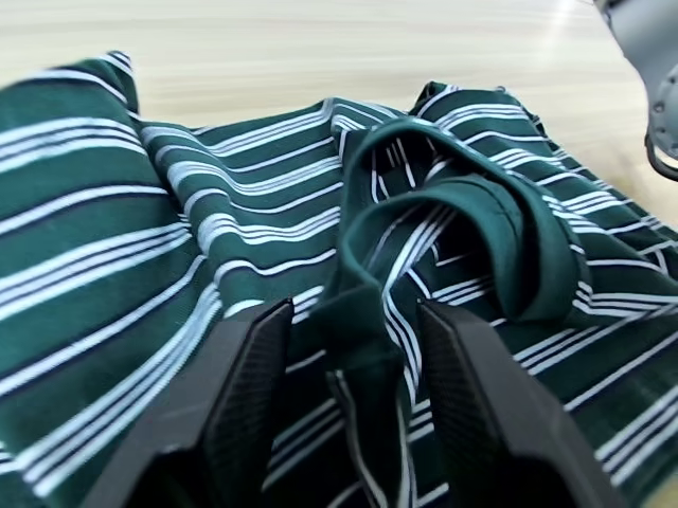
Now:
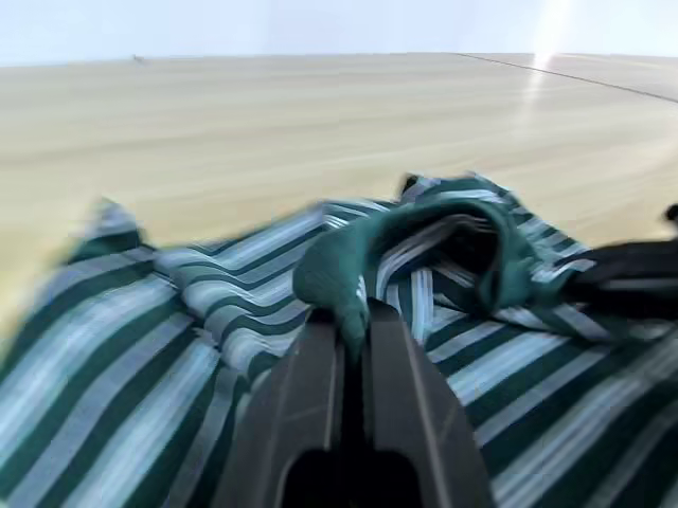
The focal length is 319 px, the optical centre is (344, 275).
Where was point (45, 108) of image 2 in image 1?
out of view
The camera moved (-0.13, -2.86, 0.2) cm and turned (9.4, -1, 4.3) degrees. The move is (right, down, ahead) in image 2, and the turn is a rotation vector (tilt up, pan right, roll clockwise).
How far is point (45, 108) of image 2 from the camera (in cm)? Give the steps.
In image 1: out of view, so can't triangulate
Depth ≈ 33.6 cm
